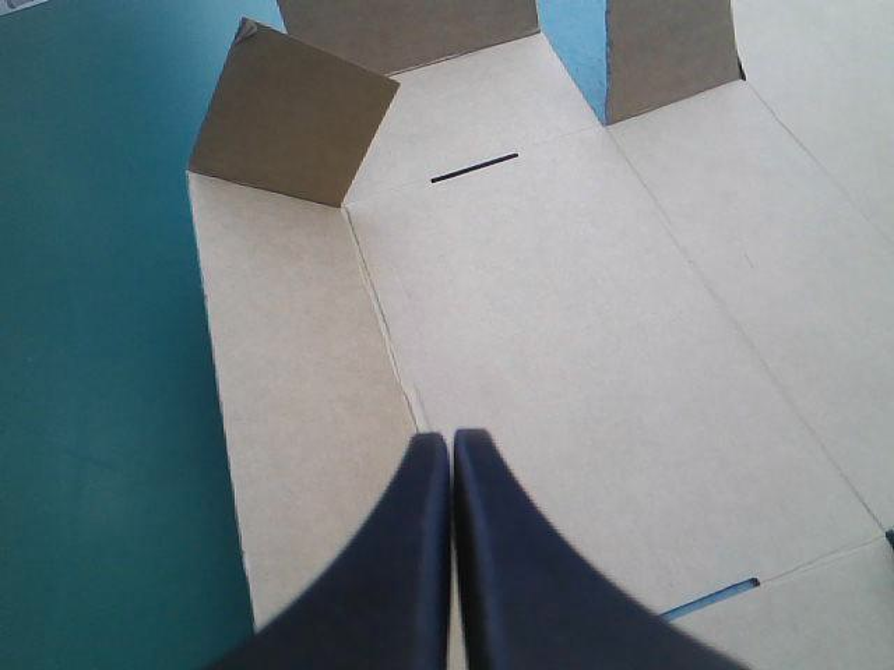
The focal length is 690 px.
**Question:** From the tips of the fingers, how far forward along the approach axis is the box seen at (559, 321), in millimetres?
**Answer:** 251 mm forward.

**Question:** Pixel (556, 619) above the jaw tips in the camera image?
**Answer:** No.

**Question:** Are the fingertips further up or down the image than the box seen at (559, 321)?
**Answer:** In the image, the fingertips appear further down.

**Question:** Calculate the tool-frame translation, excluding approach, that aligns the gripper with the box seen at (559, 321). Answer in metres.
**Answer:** The gripper should go 0.065 m to the right and 0.074 m down.

